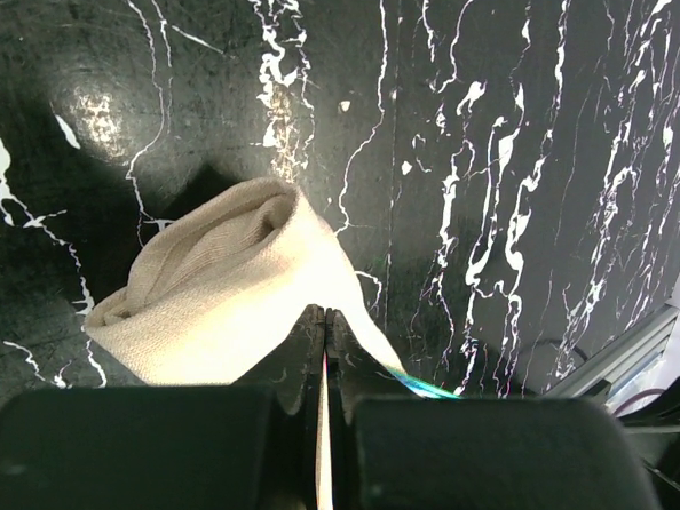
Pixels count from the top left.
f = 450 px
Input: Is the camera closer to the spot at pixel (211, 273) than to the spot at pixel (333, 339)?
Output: no
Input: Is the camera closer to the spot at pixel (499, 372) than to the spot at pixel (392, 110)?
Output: no
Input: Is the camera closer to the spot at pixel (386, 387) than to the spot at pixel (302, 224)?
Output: yes
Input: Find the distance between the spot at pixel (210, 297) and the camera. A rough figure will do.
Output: approximately 14 centimeters
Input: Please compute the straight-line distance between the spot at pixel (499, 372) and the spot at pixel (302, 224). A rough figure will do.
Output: approximately 28 centimeters
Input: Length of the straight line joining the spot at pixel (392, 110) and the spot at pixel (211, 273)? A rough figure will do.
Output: approximately 11 centimeters
